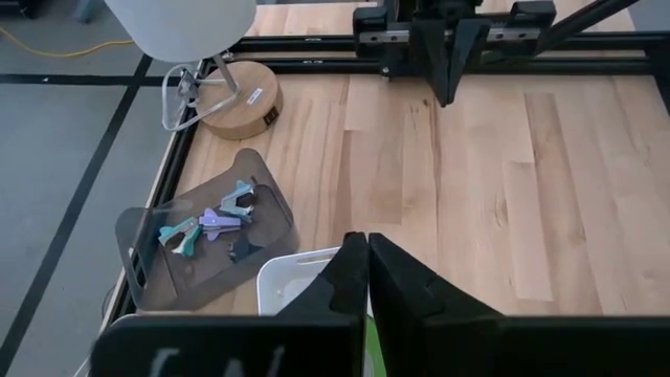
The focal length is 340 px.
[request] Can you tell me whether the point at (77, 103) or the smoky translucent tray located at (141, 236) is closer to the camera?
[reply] The smoky translucent tray located at (141, 236).
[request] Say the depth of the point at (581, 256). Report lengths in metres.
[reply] 0.416 metres.
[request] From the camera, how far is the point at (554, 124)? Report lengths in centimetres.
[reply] 50.0 centimetres.
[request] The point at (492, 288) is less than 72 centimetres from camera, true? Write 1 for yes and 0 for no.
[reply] 1
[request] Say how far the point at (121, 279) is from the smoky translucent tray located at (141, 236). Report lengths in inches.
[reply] 2.7 inches.
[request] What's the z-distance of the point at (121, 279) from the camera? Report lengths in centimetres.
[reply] 44.6 centimetres.
